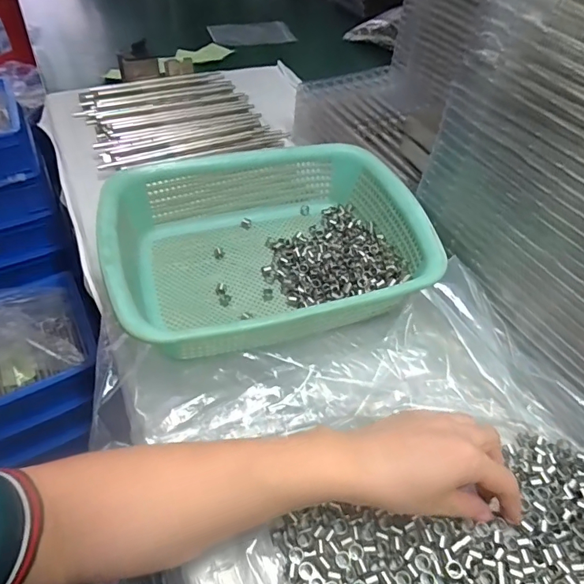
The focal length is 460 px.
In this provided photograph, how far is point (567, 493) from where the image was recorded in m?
0.343

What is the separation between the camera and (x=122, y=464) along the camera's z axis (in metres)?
0.300

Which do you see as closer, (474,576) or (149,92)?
(474,576)

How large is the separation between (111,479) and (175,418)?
88 mm

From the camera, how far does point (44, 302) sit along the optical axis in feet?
3.413

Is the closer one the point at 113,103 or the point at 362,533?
the point at 362,533

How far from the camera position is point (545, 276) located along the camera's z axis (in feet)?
1.217

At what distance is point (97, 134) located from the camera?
676mm

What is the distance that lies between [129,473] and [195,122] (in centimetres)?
54.5

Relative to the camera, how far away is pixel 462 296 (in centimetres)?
40.4

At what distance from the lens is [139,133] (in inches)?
25.87

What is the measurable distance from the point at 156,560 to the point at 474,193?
0.374 meters

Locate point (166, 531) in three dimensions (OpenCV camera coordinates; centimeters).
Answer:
(-7.7, 14.7, 28.2)

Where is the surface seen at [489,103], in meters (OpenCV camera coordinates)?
(0.157, -0.150, 0.366)

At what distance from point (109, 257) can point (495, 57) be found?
0.340m

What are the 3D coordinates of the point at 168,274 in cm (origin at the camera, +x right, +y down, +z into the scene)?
(-12.9, -1.8, 48.1)

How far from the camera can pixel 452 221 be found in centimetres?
43.8

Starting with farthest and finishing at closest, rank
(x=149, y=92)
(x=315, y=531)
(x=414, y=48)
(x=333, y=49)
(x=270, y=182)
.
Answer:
(x=333, y=49) > (x=149, y=92) > (x=414, y=48) > (x=270, y=182) > (x=315, y=531)

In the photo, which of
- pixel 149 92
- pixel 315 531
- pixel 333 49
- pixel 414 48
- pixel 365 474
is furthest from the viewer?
pixel 333 49

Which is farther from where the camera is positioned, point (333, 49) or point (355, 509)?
point (333, 49)

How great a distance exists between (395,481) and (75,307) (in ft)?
3.137

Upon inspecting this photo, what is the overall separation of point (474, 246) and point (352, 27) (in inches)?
30.21

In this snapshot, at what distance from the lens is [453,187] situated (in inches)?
16.88
